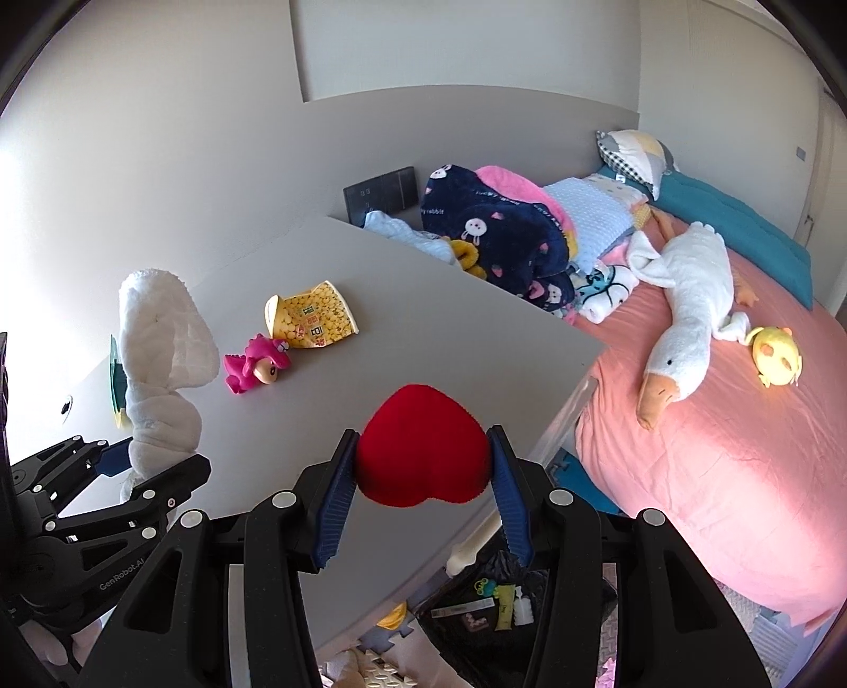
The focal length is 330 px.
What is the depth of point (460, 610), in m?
0.638
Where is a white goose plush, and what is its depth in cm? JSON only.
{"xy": [692, 268], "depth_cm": 62.1}
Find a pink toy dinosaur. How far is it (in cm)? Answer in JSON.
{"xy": [266, 356], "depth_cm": 25.4}
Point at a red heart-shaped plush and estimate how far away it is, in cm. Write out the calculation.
Location: (422, 447)
Edges: (356, 449), (487, 440)
Span in the image = √((487 - 356)² + (449 - 440)²) = 131 px
True span ≈ 4.4 cm
Depth = focal length · true span / span in the image = 330 · 4.4 / 131 = 11.1 cm
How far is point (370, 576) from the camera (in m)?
0.166
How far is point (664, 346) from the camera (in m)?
0.542
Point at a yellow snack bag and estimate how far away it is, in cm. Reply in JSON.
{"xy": [313, 318], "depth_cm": 31.1}
